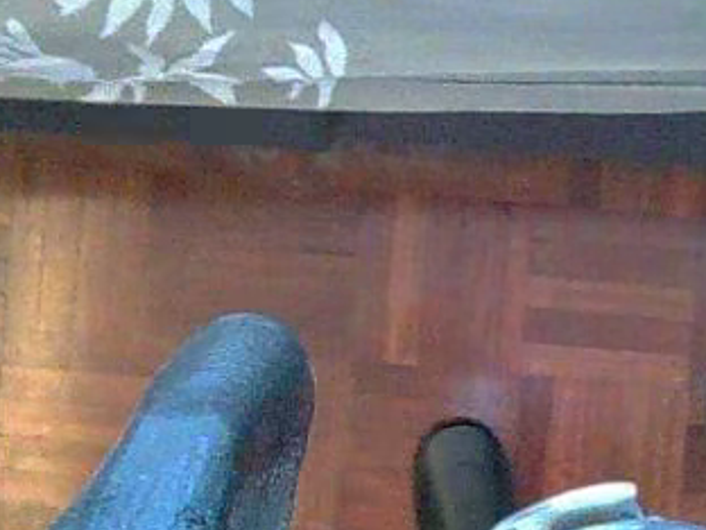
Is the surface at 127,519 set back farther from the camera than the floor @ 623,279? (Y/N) N
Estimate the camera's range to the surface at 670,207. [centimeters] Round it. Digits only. 65
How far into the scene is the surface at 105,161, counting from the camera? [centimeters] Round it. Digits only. 68
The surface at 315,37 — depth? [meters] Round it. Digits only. 0.38
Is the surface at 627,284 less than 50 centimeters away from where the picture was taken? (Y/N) N
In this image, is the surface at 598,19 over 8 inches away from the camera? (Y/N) Y
